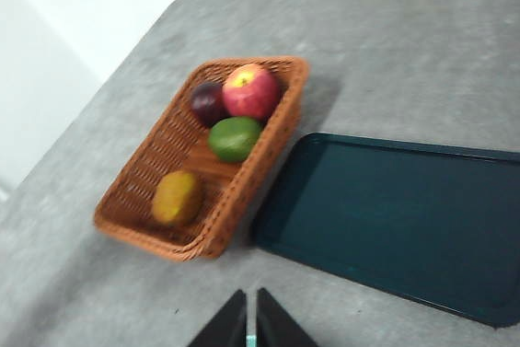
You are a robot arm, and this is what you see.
Query: I'm aiming for the woven brown wicker basket near [210, 159]: left or right from here?
Result: left
Query: Project the fingertip-to-woven brown wicker basket near [210, 159] vector onto the approach axis: how long is it (cm)? Digits only.
Result: 43.7
